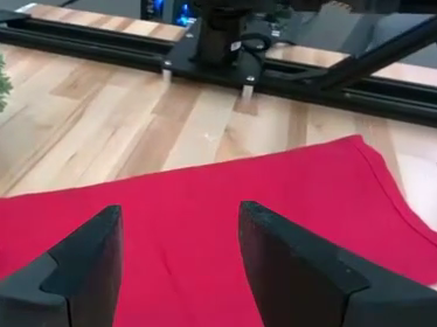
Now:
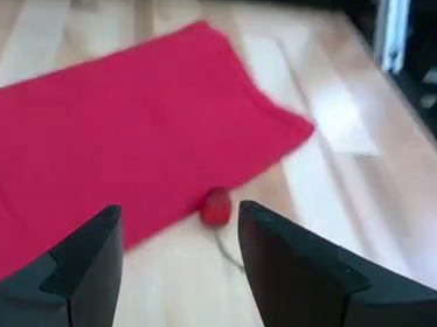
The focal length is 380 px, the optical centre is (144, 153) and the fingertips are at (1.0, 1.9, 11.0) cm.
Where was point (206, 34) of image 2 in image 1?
[359, 148]
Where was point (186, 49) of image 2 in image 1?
[338, 160]
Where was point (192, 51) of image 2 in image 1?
[343, 163]
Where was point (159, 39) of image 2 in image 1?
[312, 148]
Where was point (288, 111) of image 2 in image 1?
out of view
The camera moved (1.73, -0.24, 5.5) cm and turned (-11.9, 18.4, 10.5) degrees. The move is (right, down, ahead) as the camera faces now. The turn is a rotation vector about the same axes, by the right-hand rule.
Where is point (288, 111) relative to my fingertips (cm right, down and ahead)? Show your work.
Same point in image 1: out of view, so can't triangulate
Estimated depth ≈ 30.3 cm
Right of the camera = (x − centre x) × depth / focal length = (288 − 144) × 30.3 / 380 = 11.5 cm
Down from the camera = (y − centre y) × depth / focal length = (111 − 153) × 30.3 / 380 = -3.3 cm
From the fingertips = (right, down, depth) − fingertips = (11.5, -3.3, 30.3) − (1.0, 1.9, 11.0) = (10.5, -5.2, 19.3) cm
If I closed now, would that point be between the fingertips? no
